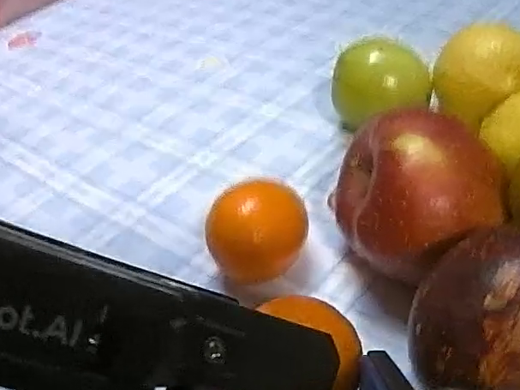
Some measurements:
Which horizontal direction in the image must a gripper holding the small orange at [256, 222] go to deliver it to the apple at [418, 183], right or left? -> right
In this frame rotated by 180 degrees, is the apple to the right or left of the small orange at [256, 222]? -> left
If you read the image row by row starting at the bottom edge, which of the apple or the yellow fruit at [485, 63] comes up first? -> the apple
Pushing it away from the image centre, which direction does the yellow fruit at [485, 63] go: right or left? -> right
Treated as a south-up map, would the small orange at [256, 222] lie to the north of the yellow fruit at [485, 63]? -> yes
